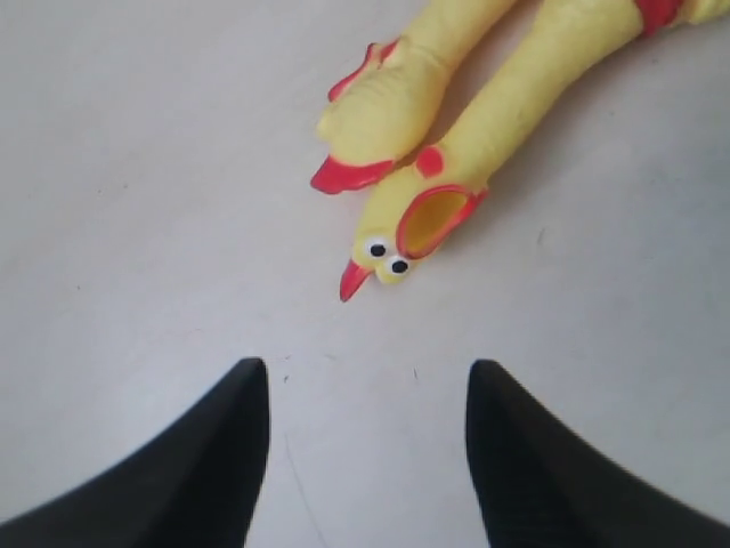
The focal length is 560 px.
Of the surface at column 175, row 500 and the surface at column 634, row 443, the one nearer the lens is the surface at column 175, row 500.
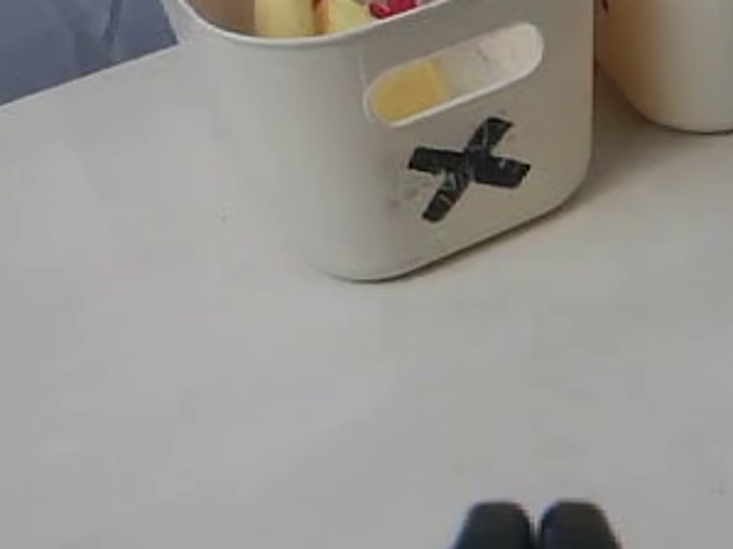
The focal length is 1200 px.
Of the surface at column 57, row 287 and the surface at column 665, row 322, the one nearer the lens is the surface at column 665, row 322.
